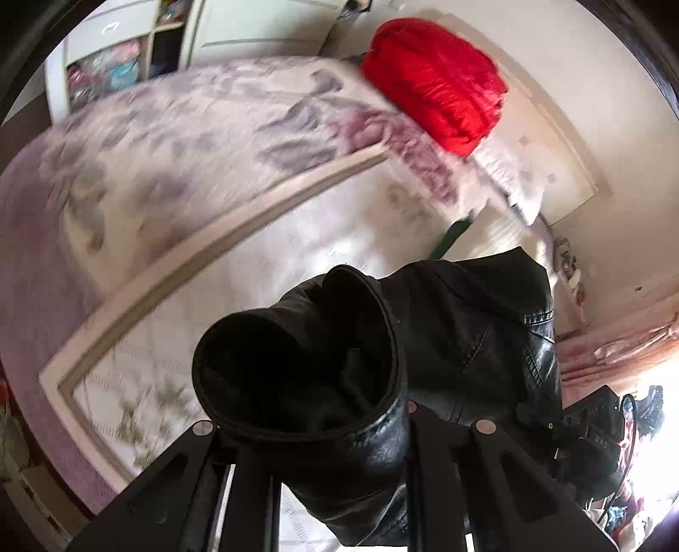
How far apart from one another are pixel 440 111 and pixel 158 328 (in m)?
0.983

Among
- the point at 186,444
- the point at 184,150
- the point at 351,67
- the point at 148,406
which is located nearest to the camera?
the point at 186,444

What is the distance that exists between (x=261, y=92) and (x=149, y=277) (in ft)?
1.771

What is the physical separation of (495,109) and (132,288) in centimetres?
117.3

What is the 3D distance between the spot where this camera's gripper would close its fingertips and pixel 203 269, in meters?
0.262

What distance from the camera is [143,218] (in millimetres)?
295

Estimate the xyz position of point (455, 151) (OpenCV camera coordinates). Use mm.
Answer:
(433, -510, 831)

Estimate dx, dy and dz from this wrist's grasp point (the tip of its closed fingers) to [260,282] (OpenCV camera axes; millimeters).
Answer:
(-107, -41, 212)

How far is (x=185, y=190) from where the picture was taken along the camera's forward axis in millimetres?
340

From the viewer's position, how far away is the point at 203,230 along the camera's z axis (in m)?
0.333

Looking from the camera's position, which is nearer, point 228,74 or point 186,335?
point 186,335

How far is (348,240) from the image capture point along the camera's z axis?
44.1 cm

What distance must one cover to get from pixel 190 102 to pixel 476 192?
930mm

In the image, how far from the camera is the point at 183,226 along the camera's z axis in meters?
0.321

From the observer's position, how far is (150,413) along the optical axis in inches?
8.52

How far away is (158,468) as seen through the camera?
0.048m

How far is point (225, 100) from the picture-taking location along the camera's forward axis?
0.448 meters

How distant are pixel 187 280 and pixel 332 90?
2.381 ft

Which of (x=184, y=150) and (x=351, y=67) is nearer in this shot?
(x=184, y=150)

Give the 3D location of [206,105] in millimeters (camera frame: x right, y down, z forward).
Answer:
(-296, -401, 420)

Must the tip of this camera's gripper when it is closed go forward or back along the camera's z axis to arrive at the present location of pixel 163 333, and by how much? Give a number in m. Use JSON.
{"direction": "forward", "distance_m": 0.129}

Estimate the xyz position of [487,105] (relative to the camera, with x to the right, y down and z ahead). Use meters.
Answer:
(0.535, -0.659, 0.671)

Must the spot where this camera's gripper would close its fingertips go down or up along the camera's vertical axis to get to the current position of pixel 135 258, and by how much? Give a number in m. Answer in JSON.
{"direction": "up", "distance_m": 0.073}

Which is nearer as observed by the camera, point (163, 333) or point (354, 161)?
point (163, 333)

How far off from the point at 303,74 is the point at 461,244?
718 mm

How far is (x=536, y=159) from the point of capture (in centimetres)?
107.2

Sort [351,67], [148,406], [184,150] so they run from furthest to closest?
[351,67] > [184,150] > [148,406]
